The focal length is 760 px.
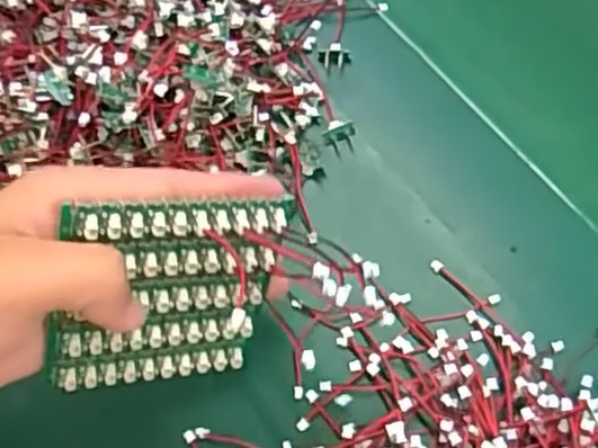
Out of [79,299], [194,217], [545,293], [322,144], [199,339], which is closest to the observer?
[79,299]

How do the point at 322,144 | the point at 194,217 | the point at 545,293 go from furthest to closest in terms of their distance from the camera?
the point at 322,144
the point at 545,293
the point at 194,217

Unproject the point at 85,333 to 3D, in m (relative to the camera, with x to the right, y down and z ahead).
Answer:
(-0.077, 0.040, 0.277)

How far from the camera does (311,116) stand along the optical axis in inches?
14.61

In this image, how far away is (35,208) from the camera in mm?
245

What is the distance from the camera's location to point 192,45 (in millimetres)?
353

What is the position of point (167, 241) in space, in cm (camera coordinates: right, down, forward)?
(-4.6, 0.6, 26.8)

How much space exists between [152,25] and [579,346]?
23.2 cm

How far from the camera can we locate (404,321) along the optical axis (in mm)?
333

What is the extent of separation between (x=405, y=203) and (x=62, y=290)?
17.2 cm

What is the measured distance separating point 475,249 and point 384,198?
0.155ft

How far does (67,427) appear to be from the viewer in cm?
33.0

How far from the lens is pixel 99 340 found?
27.9cm

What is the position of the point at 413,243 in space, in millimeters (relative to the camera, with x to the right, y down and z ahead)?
(52, 9, 344)

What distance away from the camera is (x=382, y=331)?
332 millimetres

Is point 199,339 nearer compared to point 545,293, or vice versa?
point 199,339

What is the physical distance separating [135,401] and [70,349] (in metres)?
0.067

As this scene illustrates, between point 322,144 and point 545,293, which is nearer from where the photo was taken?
point 545,293

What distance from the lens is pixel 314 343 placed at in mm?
336

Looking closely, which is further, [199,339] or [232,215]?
[199,339]

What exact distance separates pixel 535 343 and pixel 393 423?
7.2cm

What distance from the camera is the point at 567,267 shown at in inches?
13.43

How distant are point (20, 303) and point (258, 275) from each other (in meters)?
0.095
